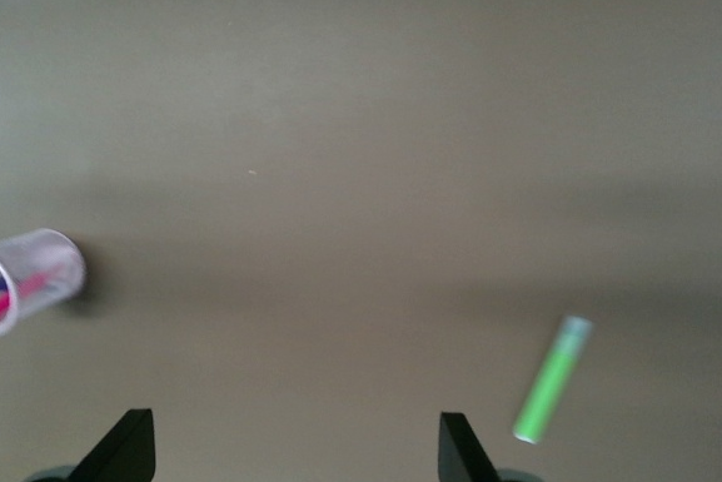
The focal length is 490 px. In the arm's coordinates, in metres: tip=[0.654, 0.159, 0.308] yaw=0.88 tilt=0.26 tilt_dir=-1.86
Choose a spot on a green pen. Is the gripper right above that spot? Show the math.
Green pen: pixel (552, 379)
Spot straight below the gripper: (397, 242)
Gap right in the picture ~ 0.145 m
Gap up in the picture ~ -0.123 m
Picture right, in the arm's axes = (cos(yaw), sin(yaw)) = (cos(0.88), sin(0.88)) = (0.637, 0.771)
Picture up, in the arm's axes = (-sin(yaw), cos(yaw)) = (-0.771, 0.637)
Move = gap right * picture right + gap up * picture up = 0.145 * (0.637, 0.771) + (-0.123) * (-0.771, 0.637) = (0.187, 0.033) m
New position = tip + move = (0.654, 0.159) + (0.187, 0.033) = (0.841, 0.192) m
Length of the move = sqrt(0.187**2 + 0.033**2) = 0.190 m
Lined up (within 0.02 m)? 0.190 >= 0.02, so no
